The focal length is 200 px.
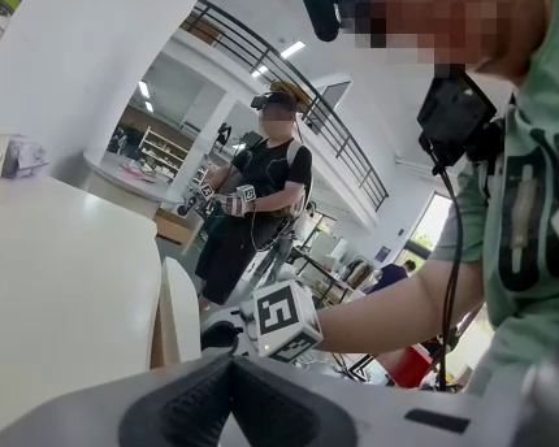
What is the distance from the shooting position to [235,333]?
9.95 inches

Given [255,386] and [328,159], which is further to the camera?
[328,159]

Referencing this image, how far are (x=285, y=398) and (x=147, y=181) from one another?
1.100 metres

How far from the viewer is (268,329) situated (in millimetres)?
210

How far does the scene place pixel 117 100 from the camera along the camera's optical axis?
0.889 m

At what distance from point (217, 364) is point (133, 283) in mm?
164

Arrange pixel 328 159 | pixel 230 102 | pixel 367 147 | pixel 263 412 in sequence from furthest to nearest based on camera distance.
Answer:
pixel 367 147, pixel 328 159, pixel 230 102, pixel 263 412

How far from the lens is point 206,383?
6.4 cm

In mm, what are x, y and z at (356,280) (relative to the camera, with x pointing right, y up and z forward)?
(2163, -1474, 5291)

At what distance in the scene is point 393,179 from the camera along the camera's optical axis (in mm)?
6351

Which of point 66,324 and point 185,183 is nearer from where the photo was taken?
point 66,324

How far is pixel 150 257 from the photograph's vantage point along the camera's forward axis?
0.248m

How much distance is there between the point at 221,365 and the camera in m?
0.079

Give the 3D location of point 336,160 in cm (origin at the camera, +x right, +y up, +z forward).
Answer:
(132.4, 146.3, 468.4)

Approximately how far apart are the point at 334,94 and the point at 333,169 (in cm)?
190.9

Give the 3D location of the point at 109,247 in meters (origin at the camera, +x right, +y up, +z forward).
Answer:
(-0.225, -0.024, 0.200)

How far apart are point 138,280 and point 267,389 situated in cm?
20.3

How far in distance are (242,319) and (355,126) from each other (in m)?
5.703

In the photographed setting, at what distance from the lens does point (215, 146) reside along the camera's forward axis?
11.264ft

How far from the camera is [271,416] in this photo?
60 mm

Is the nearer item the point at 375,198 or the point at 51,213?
the point at 51,213

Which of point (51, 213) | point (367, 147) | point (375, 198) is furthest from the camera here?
point (375, 198)

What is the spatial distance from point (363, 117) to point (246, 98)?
3.151 metres
